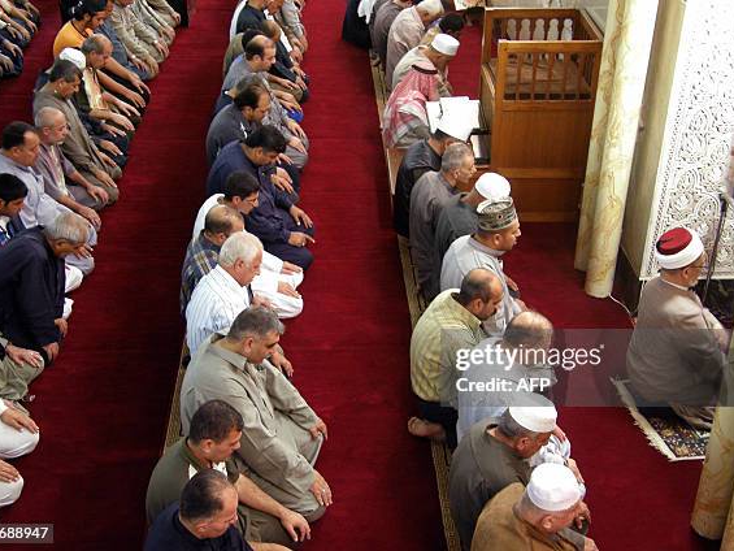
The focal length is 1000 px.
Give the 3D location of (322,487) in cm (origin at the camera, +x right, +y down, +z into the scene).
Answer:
(-19, 93, 436)

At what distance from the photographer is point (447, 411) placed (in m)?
4.66

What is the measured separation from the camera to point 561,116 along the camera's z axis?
6.08 meters

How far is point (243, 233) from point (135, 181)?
2781 millimetres

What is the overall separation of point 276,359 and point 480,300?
1219mm

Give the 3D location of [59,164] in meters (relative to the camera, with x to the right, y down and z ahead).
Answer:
(-1.93, -0.70, 6.23)

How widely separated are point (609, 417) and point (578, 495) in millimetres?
1648

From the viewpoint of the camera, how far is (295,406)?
4.51 meters

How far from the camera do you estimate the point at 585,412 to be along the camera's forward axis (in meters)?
4.97

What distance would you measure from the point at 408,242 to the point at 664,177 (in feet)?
5.52

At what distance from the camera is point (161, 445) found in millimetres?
4775

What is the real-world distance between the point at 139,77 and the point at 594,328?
4671 millimetres

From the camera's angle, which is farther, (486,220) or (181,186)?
(181,186)

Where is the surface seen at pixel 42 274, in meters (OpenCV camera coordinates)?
(-1.63, 0.00, 5.01)

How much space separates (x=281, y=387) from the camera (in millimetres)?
4458

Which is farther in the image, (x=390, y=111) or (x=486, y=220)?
(x=390, y=111)

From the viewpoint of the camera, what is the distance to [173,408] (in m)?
4.97

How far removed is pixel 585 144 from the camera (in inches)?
243

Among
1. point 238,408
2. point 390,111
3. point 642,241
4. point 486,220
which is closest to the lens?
point 238,408

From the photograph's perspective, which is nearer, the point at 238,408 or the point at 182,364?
the point at 238,408

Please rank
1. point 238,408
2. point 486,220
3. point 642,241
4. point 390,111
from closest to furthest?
point 238,408, point 486,220, point 642,241, point 390,111

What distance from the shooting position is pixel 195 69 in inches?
351

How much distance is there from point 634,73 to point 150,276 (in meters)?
3.04
